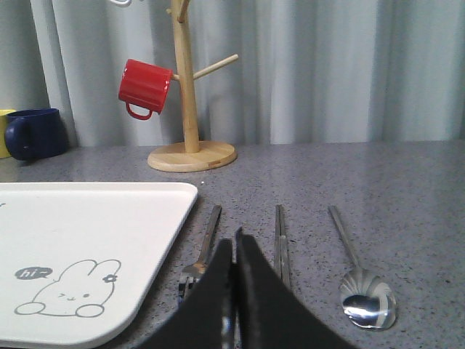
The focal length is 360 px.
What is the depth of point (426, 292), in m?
0.27
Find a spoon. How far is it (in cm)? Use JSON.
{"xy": [368, 302], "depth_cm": 24.7}
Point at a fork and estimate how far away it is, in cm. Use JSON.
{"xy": [191, 273], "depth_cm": 26.6}
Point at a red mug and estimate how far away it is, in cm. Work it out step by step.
Pixel: (144, 85)
Endpoints: (119, 85), (166, 97)
Apparent size = sqrt((166 - 119)^2 + (97 - 85)^2) = 49 px
True size ≈ 6.8 cm
Distance = focal length * true size / apparent size = 360 * 6.8 / 49 = 50.0 cm
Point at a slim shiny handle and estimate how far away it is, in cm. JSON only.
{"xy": [333, 210], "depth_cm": 39.5}
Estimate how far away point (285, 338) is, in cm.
6.3
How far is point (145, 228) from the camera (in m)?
0.37
